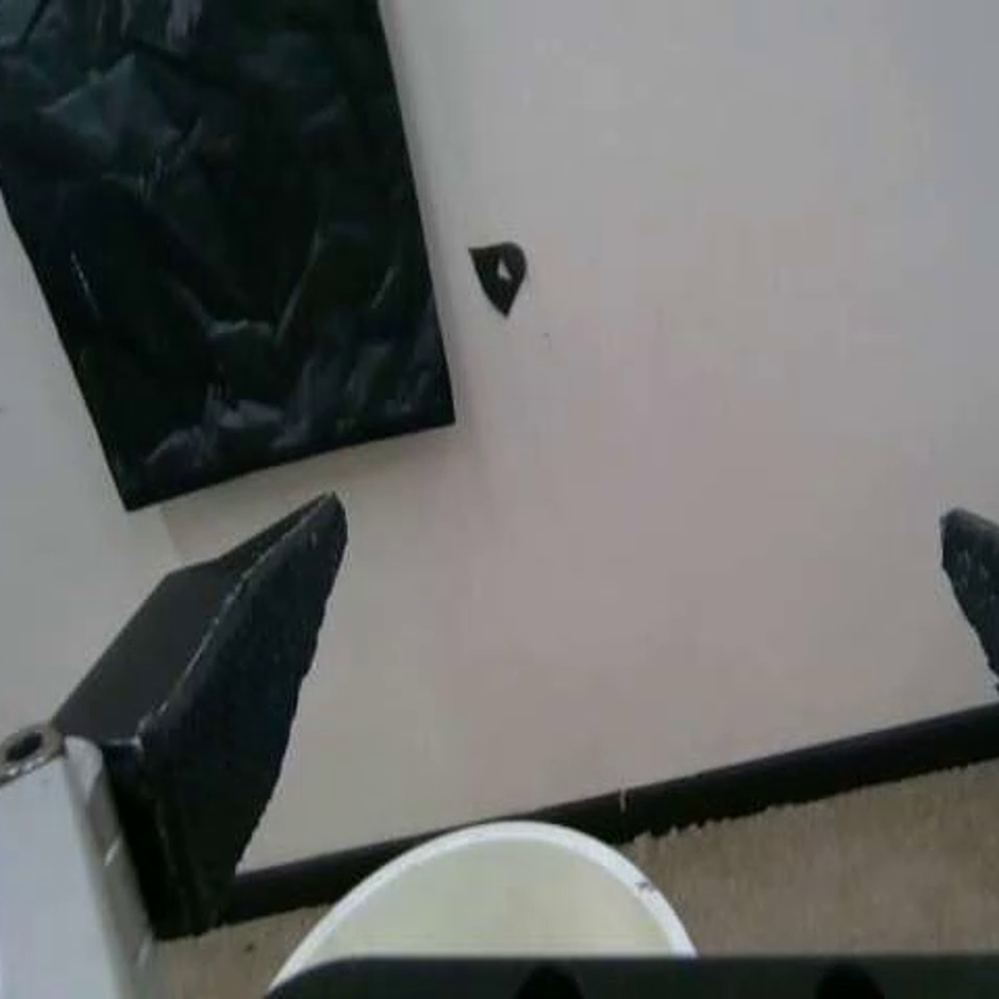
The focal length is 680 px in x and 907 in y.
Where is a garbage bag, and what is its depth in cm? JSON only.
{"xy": [200, 165], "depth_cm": 50.8}
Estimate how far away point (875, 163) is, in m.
0.553
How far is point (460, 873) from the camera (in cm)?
43.3
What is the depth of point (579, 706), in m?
0.706
